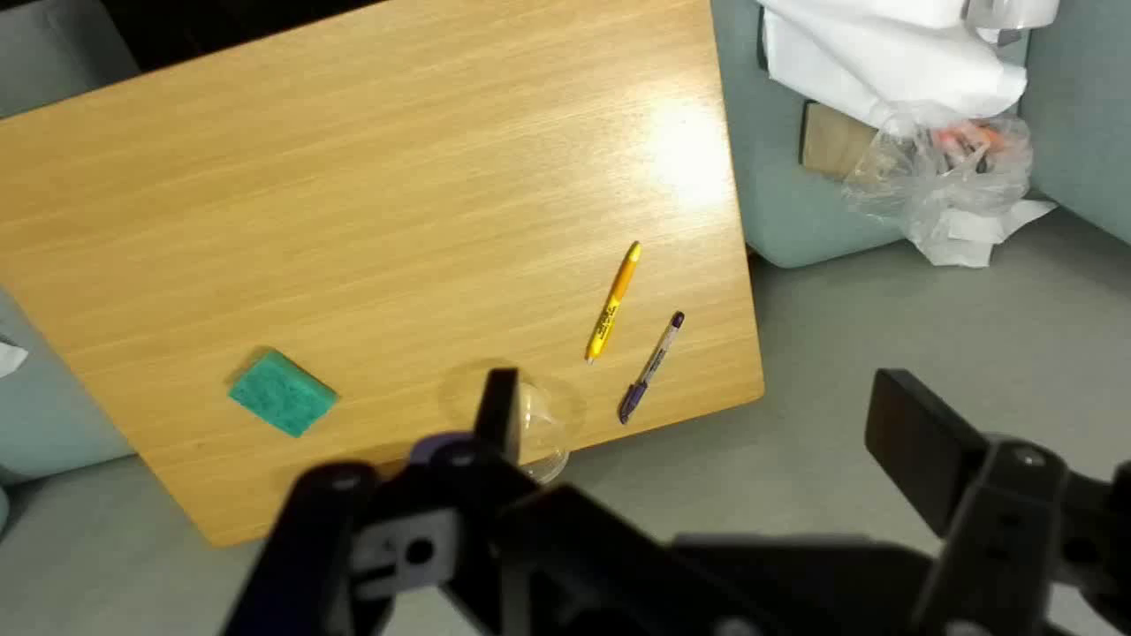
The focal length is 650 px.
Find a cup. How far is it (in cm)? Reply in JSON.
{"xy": [542, 435], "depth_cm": 71.6}
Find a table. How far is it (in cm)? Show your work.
Location: (398, 176)
Opposite edges: (39, 332), (733, 179)
Size in the image = √((733 - 39)² + (332 - 179)²) = 711 px
Actual size ≈ 64.3 cm
Depth = focal length × actual size / size in the image = 650 × 64.3 / 711 = 58.8 cm
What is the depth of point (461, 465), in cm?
11.2
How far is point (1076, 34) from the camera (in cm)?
69.2
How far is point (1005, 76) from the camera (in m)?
0.730
